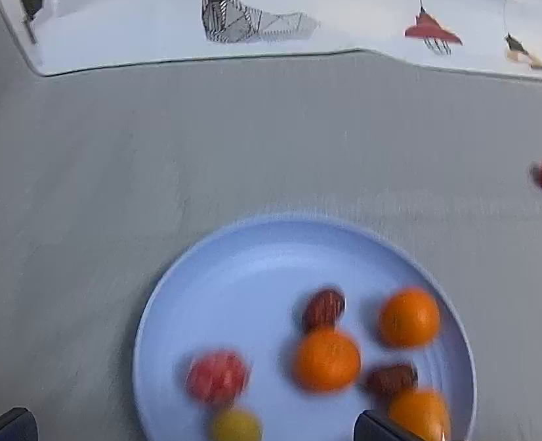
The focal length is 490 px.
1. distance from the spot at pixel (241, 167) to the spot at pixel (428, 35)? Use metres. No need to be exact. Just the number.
0.33
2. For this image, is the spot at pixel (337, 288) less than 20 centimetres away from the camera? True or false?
false
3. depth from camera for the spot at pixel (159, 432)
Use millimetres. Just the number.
221
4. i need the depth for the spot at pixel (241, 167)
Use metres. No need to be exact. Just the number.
0.37
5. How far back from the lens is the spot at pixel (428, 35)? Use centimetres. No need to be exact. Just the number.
54
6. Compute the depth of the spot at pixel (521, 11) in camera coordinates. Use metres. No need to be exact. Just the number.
0.58
